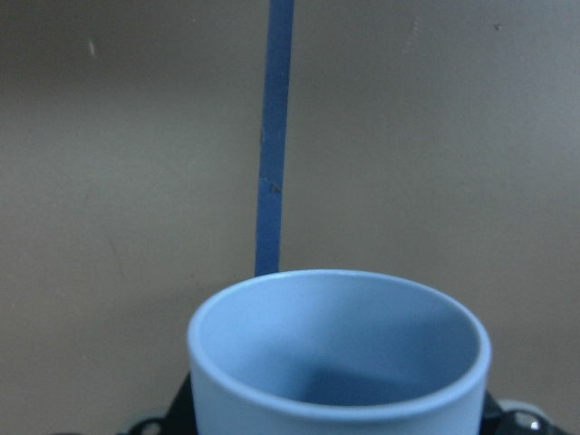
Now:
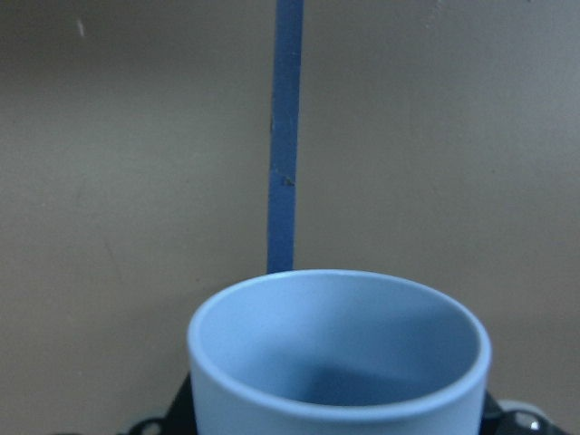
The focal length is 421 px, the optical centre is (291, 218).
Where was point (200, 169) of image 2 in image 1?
[197, 176]
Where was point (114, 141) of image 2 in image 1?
[120, 150]
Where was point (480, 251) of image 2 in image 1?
[449, 255]
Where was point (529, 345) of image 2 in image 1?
[493, 342]
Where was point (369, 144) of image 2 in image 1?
[349, 156]
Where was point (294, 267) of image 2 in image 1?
[283, 267]
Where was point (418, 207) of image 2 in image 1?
[393, 214]
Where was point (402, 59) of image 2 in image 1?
[381, 80]
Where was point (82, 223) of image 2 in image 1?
[89, 222]
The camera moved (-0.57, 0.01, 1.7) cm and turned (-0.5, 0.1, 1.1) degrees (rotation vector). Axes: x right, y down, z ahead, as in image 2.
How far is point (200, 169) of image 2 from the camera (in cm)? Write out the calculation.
Match in image 1: (197, 176)
Lens distortion: small
With the camera's turn undone = (197, 176) rotated by (0.5, -0.1, -1.1) degrees = (195, 174)
Disparity in x = 195 - 200 = -5 px, too small to triangulate
Depth by eye ≈ 15.7 cm
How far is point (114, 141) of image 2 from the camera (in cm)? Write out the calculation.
Match in image 1: (120, 150)
Lens distortion: small
With the camera's turn undone = (120, 150) rotated by (0.5, -0.1, -1.1) degrees = (118, 149)
Disparity in y = 149 - 141 = 8 px, too small to triangulate
Depth by eye ≈ 15.5 cm
